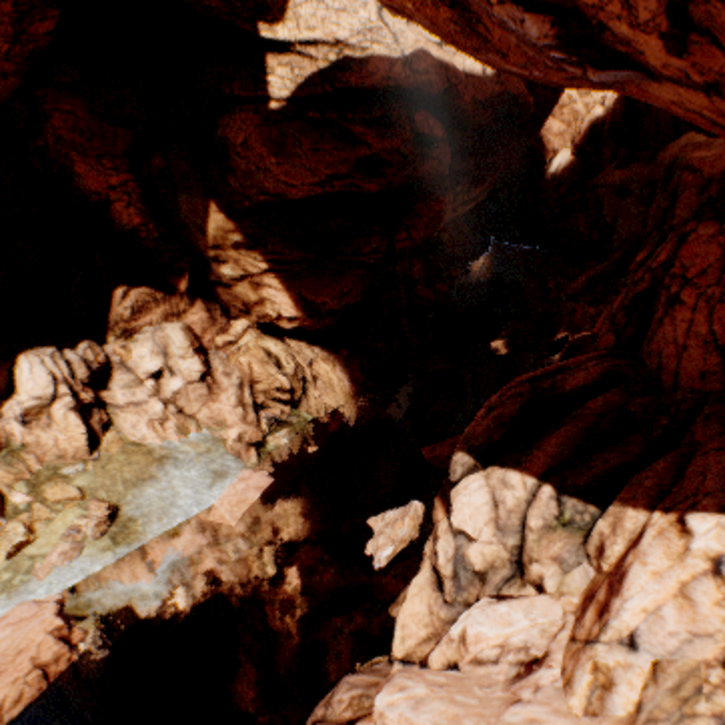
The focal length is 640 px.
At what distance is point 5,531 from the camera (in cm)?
2305

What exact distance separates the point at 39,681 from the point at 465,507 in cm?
1342

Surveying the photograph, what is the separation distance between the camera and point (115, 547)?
2307 cm

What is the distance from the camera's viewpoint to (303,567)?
19.3 m

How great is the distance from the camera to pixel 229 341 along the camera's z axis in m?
30.1

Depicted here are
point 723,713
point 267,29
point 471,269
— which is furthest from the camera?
point 471,269

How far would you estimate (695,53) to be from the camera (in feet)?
33.7

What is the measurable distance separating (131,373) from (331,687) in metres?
18.1

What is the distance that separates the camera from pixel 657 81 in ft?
45.2

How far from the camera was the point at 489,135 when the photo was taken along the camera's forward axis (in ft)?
119

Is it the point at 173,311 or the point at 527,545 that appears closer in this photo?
the point at 527,545

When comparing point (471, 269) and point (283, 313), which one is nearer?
point (283, 313)

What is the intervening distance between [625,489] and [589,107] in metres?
54.3

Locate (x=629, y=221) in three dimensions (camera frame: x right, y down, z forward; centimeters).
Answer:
(1816, -926, 4303)

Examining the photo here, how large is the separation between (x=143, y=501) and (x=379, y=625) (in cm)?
1258

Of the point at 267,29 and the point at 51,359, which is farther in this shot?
the point at 267,29

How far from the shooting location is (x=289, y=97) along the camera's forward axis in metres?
28.6

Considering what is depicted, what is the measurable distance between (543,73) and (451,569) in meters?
12.2

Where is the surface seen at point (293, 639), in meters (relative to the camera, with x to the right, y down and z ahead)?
(-1.78, 7.36, 16.33)

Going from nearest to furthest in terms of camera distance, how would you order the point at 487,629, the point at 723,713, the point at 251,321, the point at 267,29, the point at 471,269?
the point at 723,713 < the point at 487,629 < the point at 267,29 < the point at 251,321 < the point at 471,269

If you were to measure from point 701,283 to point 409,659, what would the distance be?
847 centimetres

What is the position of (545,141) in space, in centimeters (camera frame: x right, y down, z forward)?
(1586, -1842, 5585)

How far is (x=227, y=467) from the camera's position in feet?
88.8
